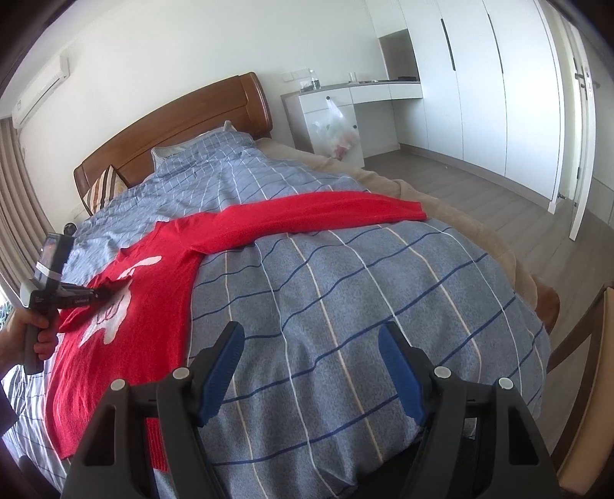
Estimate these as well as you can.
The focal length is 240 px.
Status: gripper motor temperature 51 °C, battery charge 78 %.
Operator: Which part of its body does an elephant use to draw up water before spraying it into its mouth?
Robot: An elephant uses its trunk to draw up water.
Operator: In this picture, how far from the camera is the translucent plastic bag at (338,129)? Use cm.
Robot: 152.4 centimetres
Operator: How far off is the wooden headboard at (185,125) from whoever took this picture? Use cm.
Robot: 140.3 centimetres
Operator: How far is the white cabinet at (307,111) from me, looking through this camera? Use cm.
Robot: 141.5 centimetres
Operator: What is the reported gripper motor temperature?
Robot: The reported gripper motor temperature is 51 °C.
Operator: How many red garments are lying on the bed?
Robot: One red garment.
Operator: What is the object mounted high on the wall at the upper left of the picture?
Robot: It is a white air conditioning unit.
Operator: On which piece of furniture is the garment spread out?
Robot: The garment is spread out on the bed.
